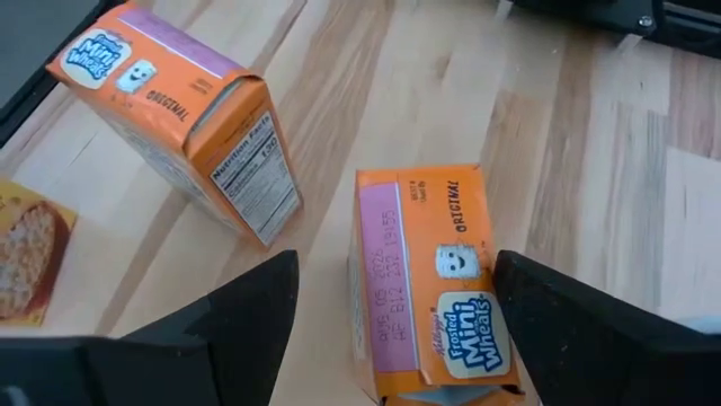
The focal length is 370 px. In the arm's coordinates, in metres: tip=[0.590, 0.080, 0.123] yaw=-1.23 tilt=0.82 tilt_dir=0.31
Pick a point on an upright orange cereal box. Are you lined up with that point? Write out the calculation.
Upright orange cereal box: pixel (434, 287)
Spot straight below the gripper: (398, 266)
Offset right in the picture ≈ 0.010 m
Offset up in the picture ≈ -0.006 m
Picture right, in the arm's axes = (cos(yaw), sin(yaw)) = (cos(-1.23), sin(-1.23)) = (0.334, -0.942)
Picture up, in the arm's axes = (-sin(yaw), cos(yaw)) = (0.942, 0.334)
Move = offset right × picture right + offset up × picture up = 0.010 × (0.334, -0.942) + (-0.006) × (0.942, 0.334) = (-0.002, -0.011) m
Goal = tip + move = (0.590, 0.080) + (-0.002, -0.011) = (0.588, 0.069) m
Distance to move = √((-0.002)² + (-0.011)²) = 0.011 m
Lined up (within 0.02 m)? 0.011 < 0.02, so yes
